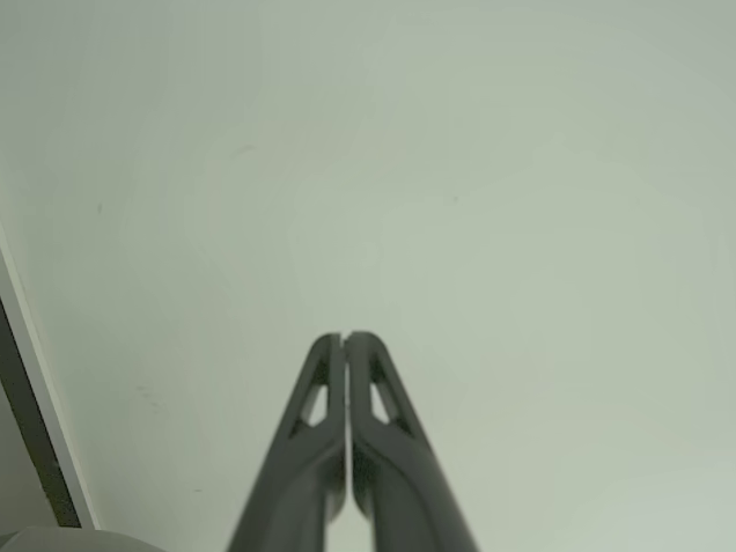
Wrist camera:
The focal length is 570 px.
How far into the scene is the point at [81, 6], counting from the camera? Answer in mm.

The camera is 539 mm from the point at [81, 6].

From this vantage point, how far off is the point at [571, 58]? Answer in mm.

I'd estimate 575 mm.

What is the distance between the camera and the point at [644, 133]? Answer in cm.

It's about 61.1 cm away.

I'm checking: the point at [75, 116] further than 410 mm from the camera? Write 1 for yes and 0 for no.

1

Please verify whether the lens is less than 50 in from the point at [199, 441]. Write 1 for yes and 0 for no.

1

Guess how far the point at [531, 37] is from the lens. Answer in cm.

About 56.7 cm.

